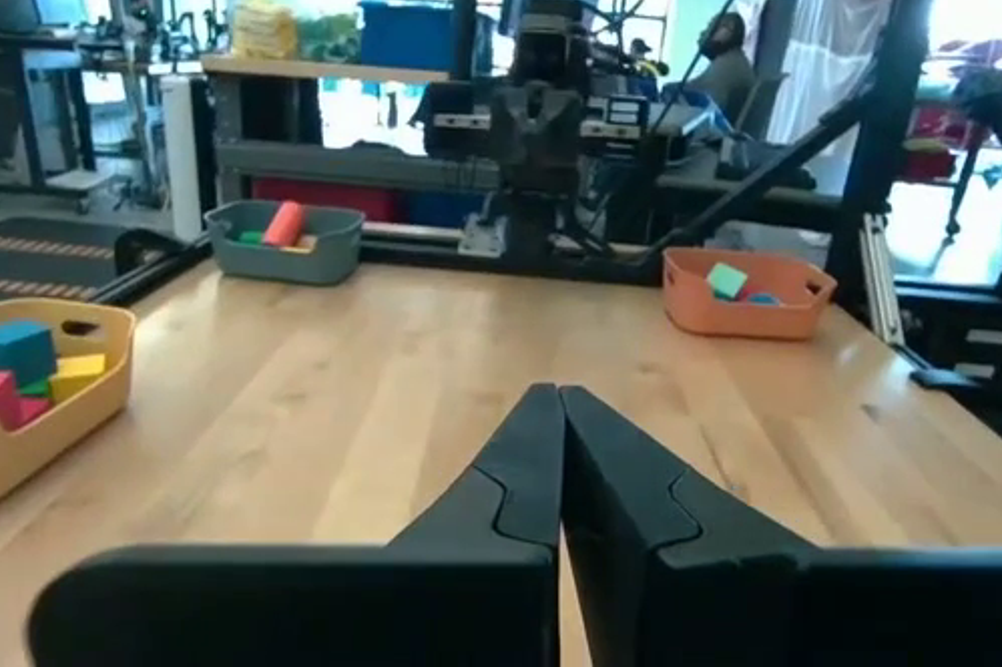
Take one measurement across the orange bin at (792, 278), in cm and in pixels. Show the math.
Real span ≈ 15.3 cm
Edges: (664, 289), (828, 300)
Span in the image = √((828 − 664)² + (300 − 289)²) = 164 px
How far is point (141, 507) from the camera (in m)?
0.343
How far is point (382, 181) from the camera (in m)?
2.337
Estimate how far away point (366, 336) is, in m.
0.566
